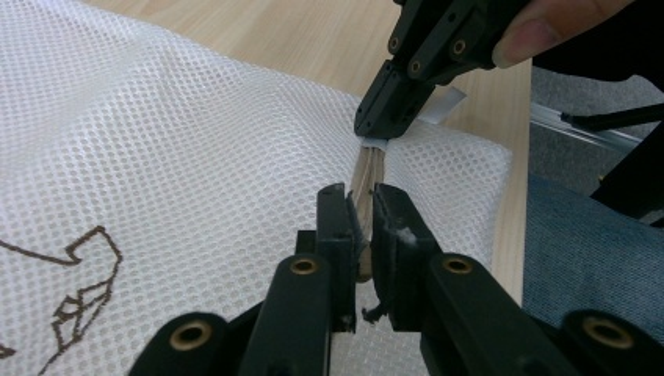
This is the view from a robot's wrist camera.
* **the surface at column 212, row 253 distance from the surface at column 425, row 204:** 4.0 inches
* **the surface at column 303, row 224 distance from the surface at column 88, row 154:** 4.2 inches
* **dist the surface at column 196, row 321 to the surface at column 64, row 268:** 4.4 inches
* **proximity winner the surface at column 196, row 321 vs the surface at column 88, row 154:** The surface at column 196, row 321
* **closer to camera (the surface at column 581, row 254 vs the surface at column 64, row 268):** The surface at column 64, row 268
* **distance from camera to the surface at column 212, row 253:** 5.8 inches
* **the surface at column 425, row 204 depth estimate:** 6.5 inches
